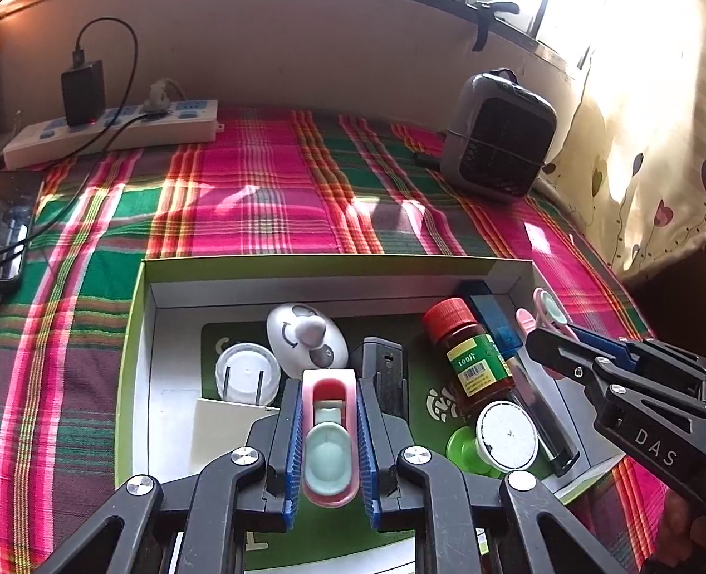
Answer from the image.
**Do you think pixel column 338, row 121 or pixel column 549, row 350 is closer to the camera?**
pixel column 549, row 350

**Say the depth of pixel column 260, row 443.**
about 0.082 m

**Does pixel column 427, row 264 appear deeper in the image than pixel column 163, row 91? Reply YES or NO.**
NO

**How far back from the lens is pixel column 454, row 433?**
about 0.153 m

